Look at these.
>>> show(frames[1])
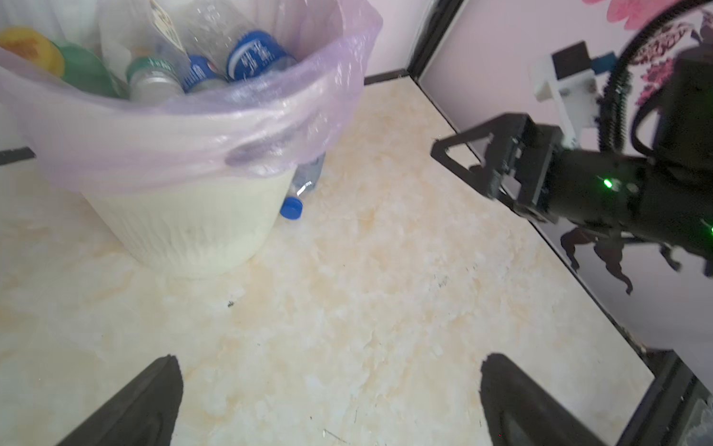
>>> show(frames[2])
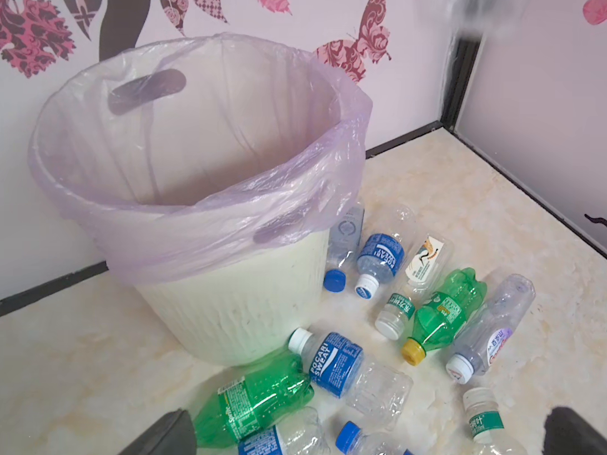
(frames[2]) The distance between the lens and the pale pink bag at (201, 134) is 51.4 centimetres.
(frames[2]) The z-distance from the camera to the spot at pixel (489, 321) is 48.4 centimetres.
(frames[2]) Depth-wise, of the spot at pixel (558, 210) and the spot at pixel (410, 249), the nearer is the spot at pixel (410, 249).
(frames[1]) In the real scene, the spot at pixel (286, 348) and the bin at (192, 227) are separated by 20.8 centimetres, point to point.
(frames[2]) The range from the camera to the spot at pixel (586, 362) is 48.1 centimetres.
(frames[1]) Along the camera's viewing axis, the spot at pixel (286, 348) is 41.4 centimetres out.
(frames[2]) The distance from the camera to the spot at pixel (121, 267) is 34.8 centimetres.
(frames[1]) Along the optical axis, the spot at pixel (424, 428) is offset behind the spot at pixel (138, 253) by 8.6 centimetres.
